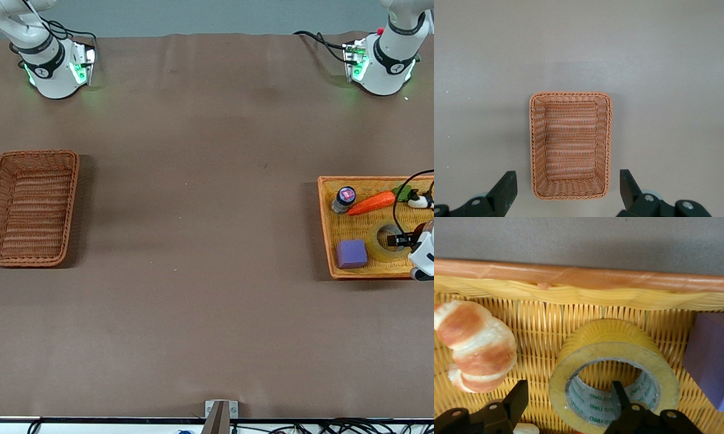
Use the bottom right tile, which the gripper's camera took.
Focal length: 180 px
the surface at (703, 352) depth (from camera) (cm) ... 15.3
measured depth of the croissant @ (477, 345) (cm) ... 14.6
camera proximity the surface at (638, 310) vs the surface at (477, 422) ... surface at (477, 422)
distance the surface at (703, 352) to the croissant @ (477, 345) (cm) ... 19.4
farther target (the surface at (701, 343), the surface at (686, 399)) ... surface at (686, 399)
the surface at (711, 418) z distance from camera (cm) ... 21.8
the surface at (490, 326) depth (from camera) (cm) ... 15.3
